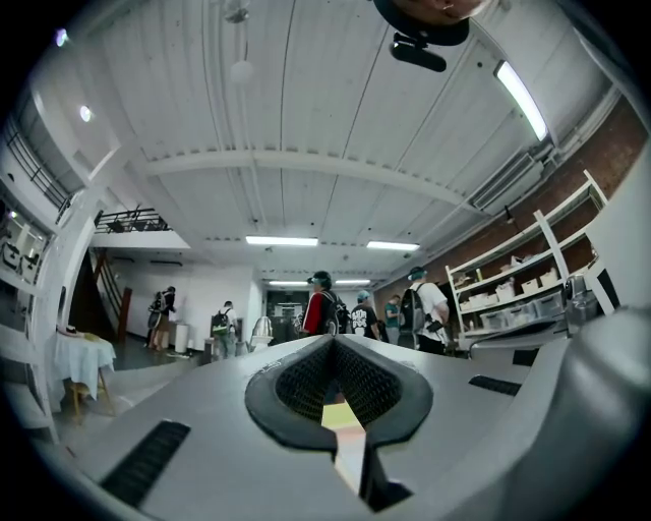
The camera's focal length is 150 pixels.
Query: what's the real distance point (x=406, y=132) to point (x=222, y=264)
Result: Approx. 503 centimetres
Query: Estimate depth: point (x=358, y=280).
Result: Approx. 542 centimetres
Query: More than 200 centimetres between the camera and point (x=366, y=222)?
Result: Yes
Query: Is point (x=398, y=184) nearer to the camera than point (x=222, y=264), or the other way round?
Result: Point (x=398, y=184)
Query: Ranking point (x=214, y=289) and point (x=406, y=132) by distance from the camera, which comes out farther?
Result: Point (x=214, y=289)
